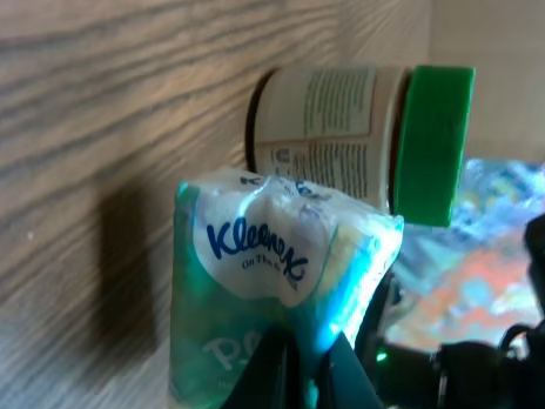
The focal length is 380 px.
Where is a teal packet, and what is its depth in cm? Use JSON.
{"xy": [286, 248], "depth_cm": 8.0}
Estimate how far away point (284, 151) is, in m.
0.155
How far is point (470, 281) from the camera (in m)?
1.012
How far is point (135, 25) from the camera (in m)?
0.101
